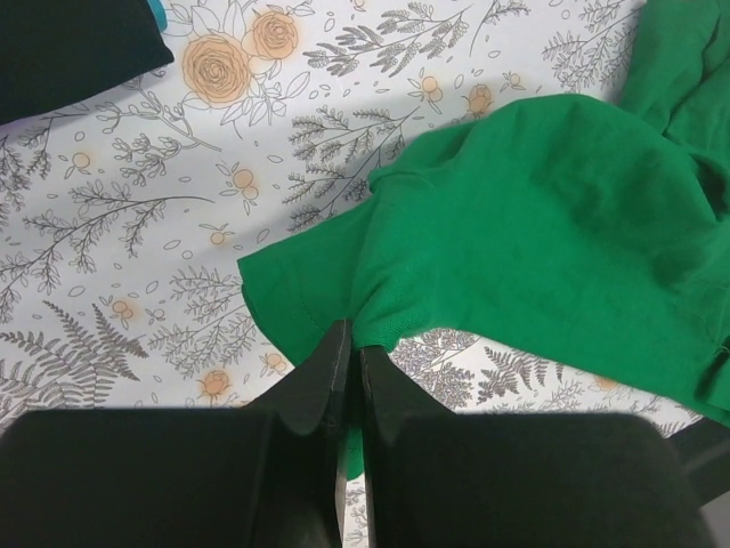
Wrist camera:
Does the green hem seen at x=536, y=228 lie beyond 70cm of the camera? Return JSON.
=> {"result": false}
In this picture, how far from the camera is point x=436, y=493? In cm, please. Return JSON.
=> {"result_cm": 2.9}
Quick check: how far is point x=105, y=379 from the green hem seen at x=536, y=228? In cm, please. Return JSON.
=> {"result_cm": 31.8}
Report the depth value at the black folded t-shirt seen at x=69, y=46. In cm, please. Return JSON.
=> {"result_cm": 20.6}
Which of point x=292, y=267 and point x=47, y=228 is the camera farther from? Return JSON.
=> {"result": "point x=47, y=228"}
